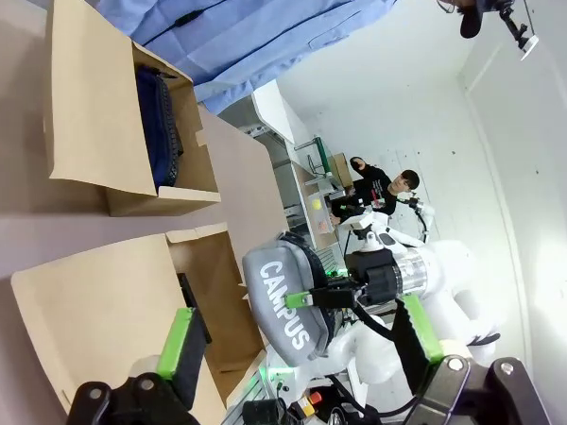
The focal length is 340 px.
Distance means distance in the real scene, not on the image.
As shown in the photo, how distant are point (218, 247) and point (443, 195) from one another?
3174mm

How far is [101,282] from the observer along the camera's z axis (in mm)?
287

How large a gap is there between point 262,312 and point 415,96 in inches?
137.26

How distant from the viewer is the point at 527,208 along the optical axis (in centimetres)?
267.5

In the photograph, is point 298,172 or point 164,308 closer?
point 164,308

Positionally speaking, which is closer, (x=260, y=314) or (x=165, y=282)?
(x=165, y=282)

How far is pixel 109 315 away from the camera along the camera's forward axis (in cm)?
28.3

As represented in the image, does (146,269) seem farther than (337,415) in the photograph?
No

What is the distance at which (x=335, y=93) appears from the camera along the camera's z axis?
10.550ft

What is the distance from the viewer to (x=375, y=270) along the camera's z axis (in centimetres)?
51.4

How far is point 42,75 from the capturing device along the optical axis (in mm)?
341

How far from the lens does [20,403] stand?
21.2cm

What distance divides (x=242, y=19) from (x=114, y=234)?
1.598 feet

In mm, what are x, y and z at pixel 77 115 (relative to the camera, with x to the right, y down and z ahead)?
(-179, -85, 252)

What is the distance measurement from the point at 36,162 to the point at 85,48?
143 millimetres

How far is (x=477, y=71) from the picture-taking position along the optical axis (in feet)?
9.41

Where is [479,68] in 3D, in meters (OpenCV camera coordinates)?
(1.955, -1.452, 2.826)

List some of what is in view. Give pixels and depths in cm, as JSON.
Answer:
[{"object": "grey pouch", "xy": [283, 308], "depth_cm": 49.0}]
